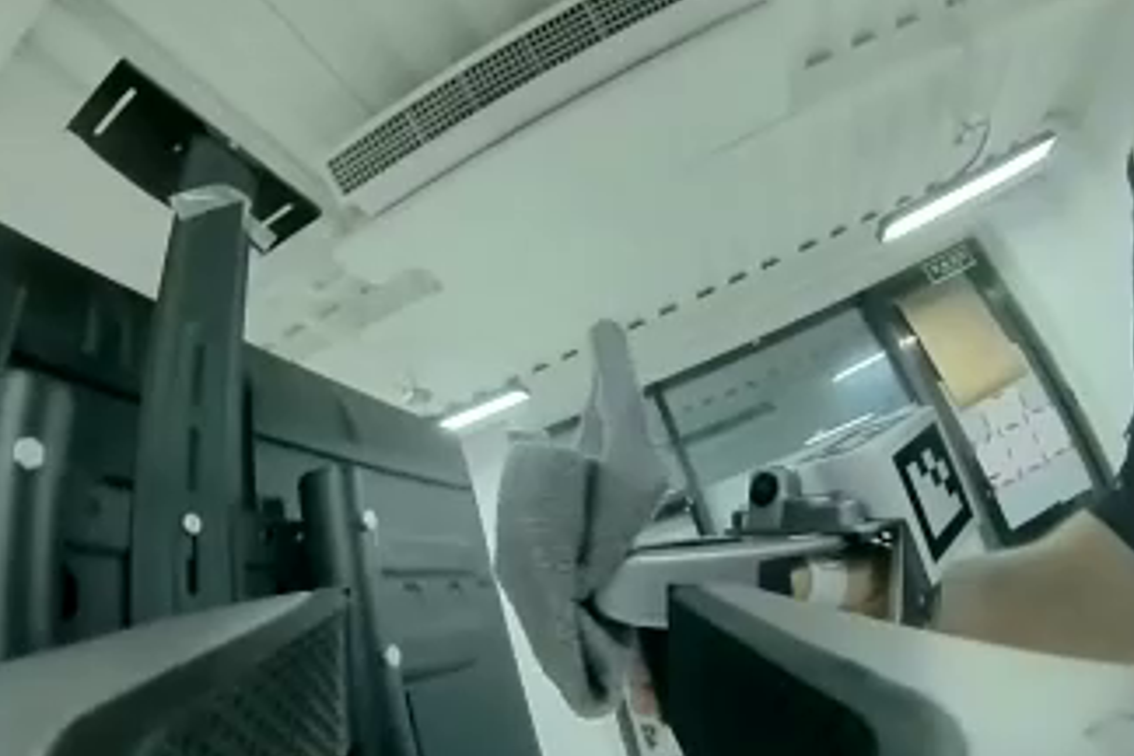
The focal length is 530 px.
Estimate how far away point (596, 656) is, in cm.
16.1
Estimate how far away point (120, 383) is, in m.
0.36
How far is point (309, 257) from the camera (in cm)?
203.5
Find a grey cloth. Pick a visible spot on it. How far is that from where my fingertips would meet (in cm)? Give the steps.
Where the fingertips would meet: pixel (547, 580), depth ~ 11.0 cm
Grey cloth: pixel (579, 502), depth ~ 16.6 cm
Ahead = object depth - fingertip depth = 16.6 - 11.0 = 5.6 cm
Right of the fingertips ~ 1.4 cm
Down from the fingertips ~ 0.0 cm
Total distance = sqrt(ahead**2 + right**2 + down**2) = sqrt(5.6**2 + 1.4**2 + 0.0**2) = 5.8 cm
